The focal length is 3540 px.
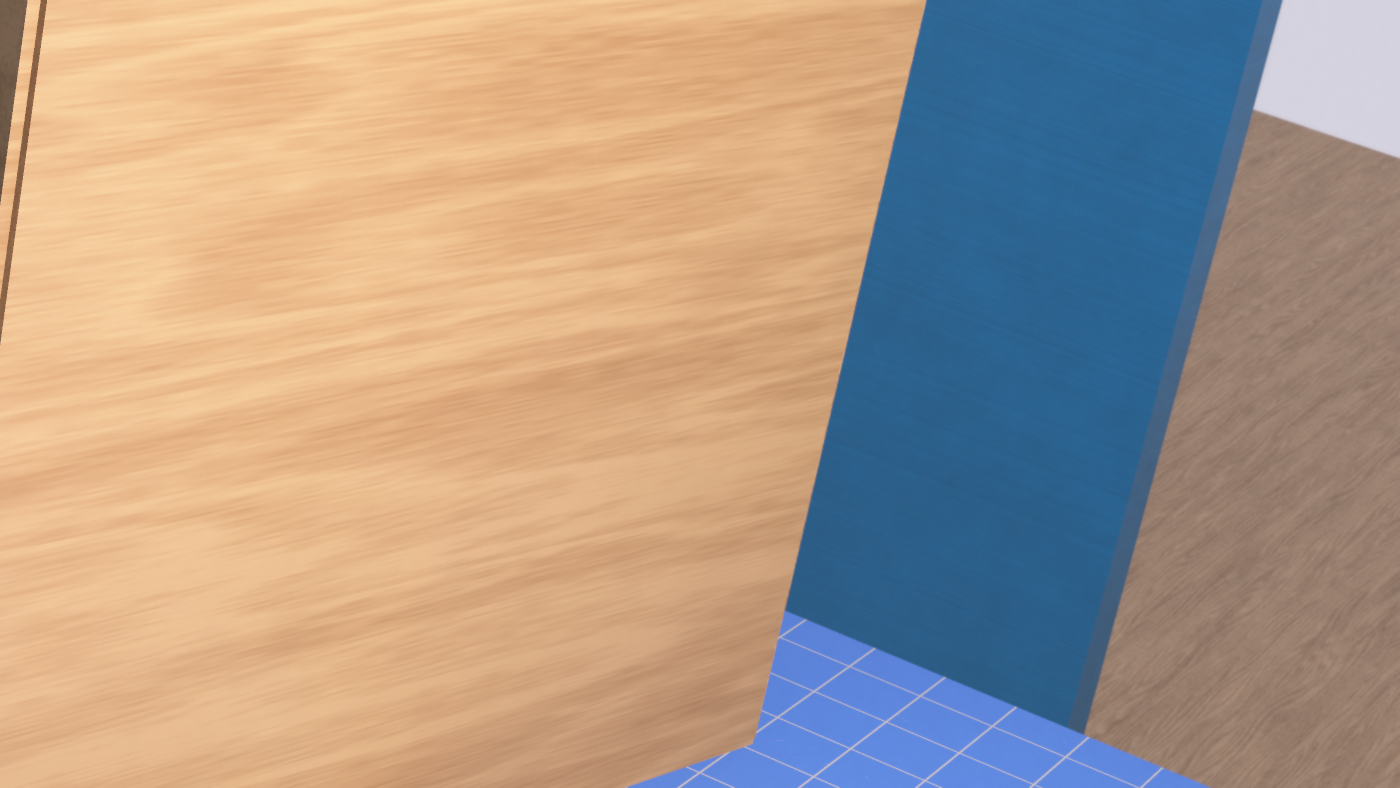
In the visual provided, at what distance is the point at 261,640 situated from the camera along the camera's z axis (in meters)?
1.467

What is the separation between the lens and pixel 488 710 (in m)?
1.603

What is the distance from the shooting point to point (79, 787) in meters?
1.420

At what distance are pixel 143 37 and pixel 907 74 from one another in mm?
470

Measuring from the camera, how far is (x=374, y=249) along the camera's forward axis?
1.423 metres

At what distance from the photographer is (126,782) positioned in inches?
56.70

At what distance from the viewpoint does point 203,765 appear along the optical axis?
147.2 cm

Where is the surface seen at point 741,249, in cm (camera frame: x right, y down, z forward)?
(1.9, -6.6, 160.6)

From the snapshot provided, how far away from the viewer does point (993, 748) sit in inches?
71.99

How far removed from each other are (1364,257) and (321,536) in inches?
165.31

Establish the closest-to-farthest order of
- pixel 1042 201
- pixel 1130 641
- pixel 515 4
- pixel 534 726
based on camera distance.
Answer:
1. pixel 515 4
2. pixel 534 726
3. pixel 1042 201
4. pixel 1130 641

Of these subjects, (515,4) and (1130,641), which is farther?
(1130,641)

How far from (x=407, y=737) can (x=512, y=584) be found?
8.2 cm

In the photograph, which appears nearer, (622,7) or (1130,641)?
(622,7)

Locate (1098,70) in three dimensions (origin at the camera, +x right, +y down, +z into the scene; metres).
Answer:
(0.309, -0.251, 2.747)

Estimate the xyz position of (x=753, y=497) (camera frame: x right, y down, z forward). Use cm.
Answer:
(2.6, 4.9, 169.3)

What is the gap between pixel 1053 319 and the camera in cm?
281.6

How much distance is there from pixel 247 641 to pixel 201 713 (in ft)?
0.115

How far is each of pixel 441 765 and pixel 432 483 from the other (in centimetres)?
15.4

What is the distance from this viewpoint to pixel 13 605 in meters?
1.352

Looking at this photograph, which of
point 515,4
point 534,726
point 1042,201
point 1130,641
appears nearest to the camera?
point 515,4

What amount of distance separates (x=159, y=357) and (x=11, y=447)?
0.234ft
